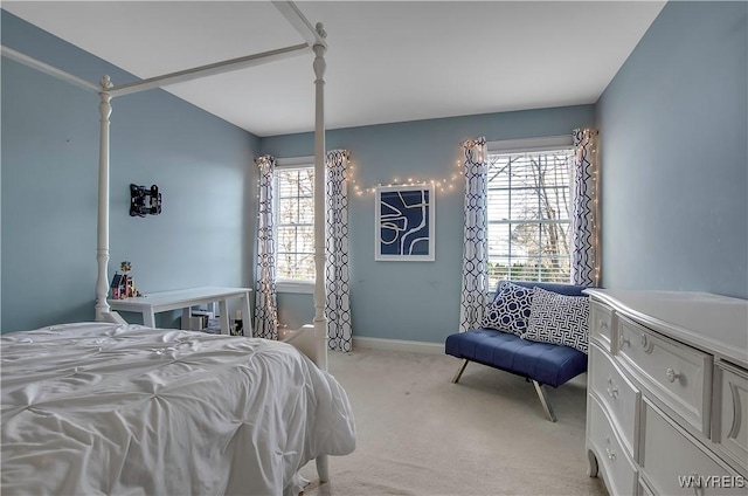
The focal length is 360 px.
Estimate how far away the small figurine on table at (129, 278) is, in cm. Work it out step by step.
Endpoints: (122, 261), (133, 297)
Real size: about 28.6 cm
Size in pixels = sqrt((133 - 122)^2 + (297 - 261)^2) = 38 px
Depth = focal length * real size / size in pixels = 360 * 28.6 / 38 = 270.9 cm
